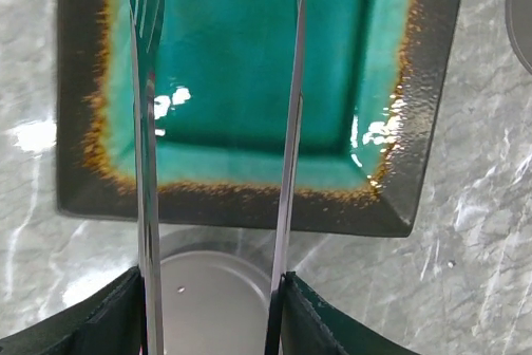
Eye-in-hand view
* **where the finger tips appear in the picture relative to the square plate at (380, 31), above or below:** below
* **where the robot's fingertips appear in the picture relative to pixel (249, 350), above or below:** above
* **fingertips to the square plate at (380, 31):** 17.5 centimetres
